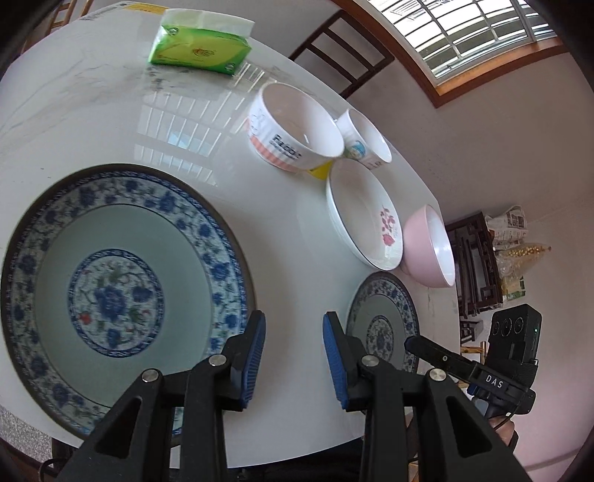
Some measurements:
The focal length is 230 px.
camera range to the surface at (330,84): 88 cm
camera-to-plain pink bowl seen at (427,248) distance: 29 cm
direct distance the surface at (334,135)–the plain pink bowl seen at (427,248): 21 cm
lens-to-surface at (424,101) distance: 88 cm
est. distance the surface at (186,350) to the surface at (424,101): 143 cm
